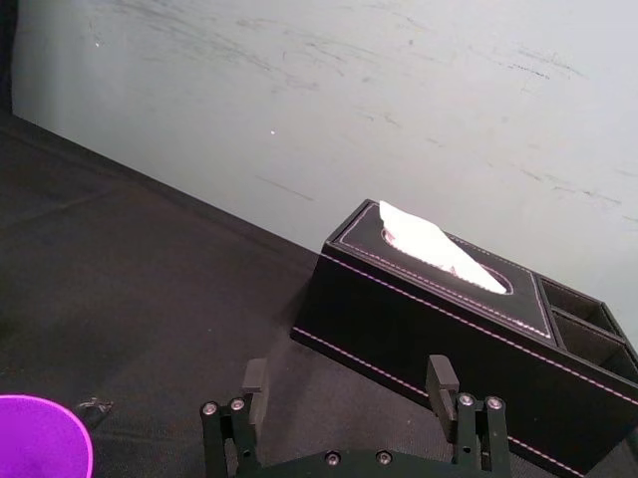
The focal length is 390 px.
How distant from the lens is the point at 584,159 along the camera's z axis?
55.3 centimetres

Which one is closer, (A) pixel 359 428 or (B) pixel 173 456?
(B) pixel 173 456

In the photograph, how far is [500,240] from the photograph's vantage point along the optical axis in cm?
63.2

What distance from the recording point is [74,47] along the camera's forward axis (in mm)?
775

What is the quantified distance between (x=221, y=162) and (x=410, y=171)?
1.173 ft

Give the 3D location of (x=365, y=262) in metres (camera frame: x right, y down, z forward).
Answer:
(0.030, 0.012, 0.275)

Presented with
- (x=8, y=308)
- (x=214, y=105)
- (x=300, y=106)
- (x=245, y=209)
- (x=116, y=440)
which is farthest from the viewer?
(x=245, y=209)

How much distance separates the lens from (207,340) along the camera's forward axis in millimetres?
296

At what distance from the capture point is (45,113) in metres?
0.859

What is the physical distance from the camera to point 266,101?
2.234 feet

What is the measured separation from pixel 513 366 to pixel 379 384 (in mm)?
101

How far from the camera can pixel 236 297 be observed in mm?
349

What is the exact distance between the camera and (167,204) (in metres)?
0.450

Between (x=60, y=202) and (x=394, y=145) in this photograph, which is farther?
(x=394, y=145)

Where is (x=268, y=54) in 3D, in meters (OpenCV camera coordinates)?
(-0.090, -0.319, 0.652)

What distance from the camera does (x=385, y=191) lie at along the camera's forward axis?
666 millimetres

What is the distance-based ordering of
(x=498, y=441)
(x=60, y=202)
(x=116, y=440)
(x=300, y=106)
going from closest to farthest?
(x=498, y=441), (x=116, y=440), (x=60, y=202), (x=300, y=106)

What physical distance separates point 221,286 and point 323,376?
4.92 inches

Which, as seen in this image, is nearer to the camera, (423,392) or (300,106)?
(423,392)

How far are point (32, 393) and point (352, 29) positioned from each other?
0.598 metres

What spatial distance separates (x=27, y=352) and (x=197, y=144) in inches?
22.90

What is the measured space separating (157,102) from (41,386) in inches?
25.98

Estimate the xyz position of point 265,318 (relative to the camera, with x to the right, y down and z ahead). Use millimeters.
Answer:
(-49, 63, 338)
